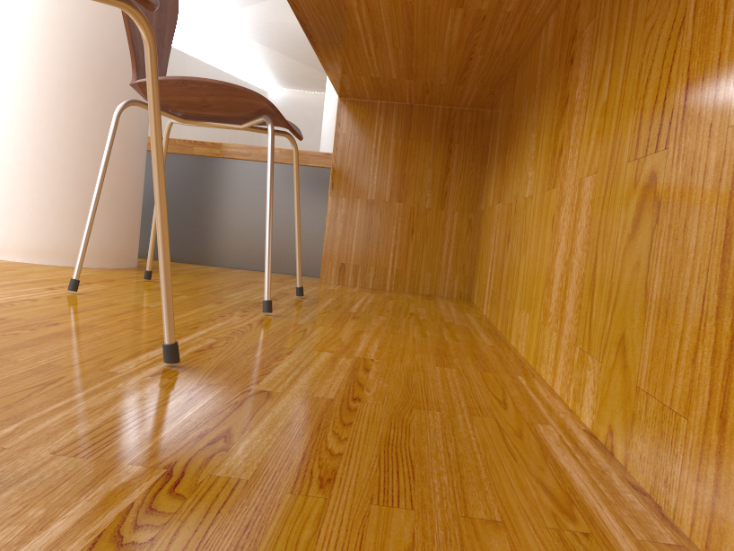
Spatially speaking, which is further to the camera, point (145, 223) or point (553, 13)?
point (145, 223)

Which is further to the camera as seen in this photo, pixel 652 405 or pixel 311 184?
pixel 311 184

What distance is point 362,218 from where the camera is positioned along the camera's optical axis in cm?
236

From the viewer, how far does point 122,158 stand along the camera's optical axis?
2.09 m

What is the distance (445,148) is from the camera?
2.34 m

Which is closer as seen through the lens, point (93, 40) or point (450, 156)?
point (93, 40)

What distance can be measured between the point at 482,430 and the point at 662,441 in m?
0.19

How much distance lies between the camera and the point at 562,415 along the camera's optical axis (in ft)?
2.68

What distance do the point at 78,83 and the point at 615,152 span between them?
5.19 ft

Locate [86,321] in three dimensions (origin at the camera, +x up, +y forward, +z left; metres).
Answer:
(-0.06, 1.10, 0.39)

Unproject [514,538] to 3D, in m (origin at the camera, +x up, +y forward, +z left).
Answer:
(-0.15, 0.45, -0.08)

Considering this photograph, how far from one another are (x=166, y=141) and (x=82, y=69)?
0.42 metres

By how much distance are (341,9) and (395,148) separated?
94 cm

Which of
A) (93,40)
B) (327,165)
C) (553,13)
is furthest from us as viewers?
(327,165)

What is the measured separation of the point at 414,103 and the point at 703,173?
185cm

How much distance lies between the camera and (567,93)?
110cm

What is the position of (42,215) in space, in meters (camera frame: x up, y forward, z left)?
(0.15, 1.99, 0.82)

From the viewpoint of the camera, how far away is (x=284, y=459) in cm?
56

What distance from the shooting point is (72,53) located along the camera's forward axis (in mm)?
1974

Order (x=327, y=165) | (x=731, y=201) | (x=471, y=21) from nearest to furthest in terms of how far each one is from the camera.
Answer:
(x=731, y=201) < (x=471, y=21) < (x=327, y=165)

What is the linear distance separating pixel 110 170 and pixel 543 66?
1194 millimetres

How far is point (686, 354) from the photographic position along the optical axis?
530 mm

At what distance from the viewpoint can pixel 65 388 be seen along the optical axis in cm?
70
